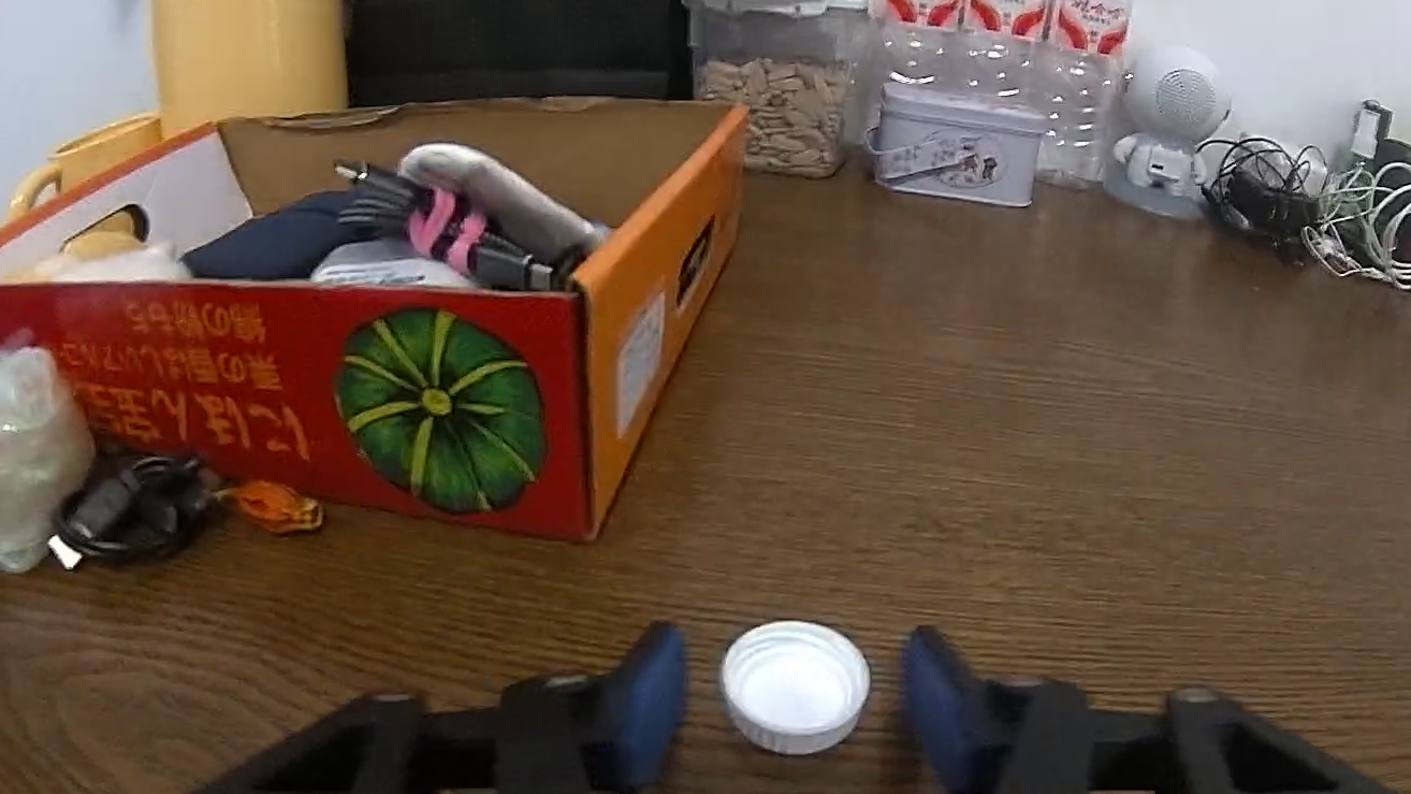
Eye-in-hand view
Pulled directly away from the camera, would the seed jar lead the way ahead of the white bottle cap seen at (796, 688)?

yes

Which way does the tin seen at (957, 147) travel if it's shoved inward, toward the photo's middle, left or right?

left

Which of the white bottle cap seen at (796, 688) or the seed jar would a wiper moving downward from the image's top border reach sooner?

the seed jar

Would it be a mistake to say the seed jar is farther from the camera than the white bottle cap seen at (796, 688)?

no

